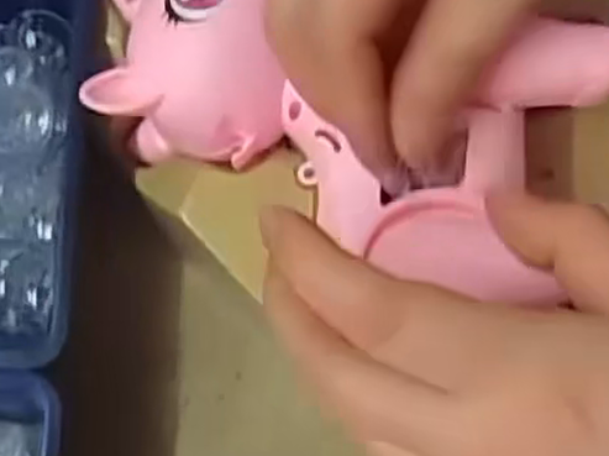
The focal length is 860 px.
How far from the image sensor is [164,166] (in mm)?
297

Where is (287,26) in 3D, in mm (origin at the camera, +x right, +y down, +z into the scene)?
(-5, -50, 221)

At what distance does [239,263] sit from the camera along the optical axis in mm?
276

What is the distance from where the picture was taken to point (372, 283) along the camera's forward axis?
0.18m

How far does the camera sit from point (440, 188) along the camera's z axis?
0.24 metres

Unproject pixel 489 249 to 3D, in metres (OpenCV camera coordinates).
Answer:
(0.049, 0.006, 0.236)

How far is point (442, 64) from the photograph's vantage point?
21.6 centimetres

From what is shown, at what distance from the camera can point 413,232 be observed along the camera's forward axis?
0.24 metres

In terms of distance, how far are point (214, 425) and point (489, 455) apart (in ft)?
0.47

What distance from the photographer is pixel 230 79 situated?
0.26m

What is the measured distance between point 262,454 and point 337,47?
0.516ft

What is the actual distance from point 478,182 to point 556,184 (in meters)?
0.06

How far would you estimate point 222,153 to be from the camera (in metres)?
0.28

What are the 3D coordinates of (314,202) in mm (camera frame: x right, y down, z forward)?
(3, -8, 277)

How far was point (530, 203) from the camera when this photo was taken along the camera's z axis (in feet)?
0.72
